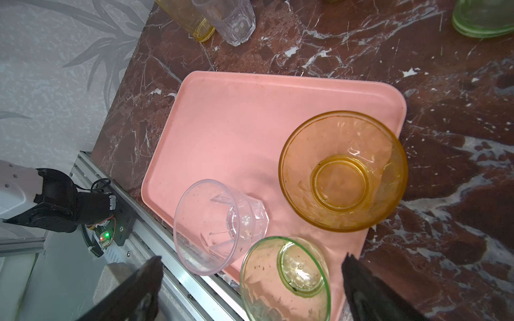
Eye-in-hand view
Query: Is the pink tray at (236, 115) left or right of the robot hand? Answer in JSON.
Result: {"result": "left"}
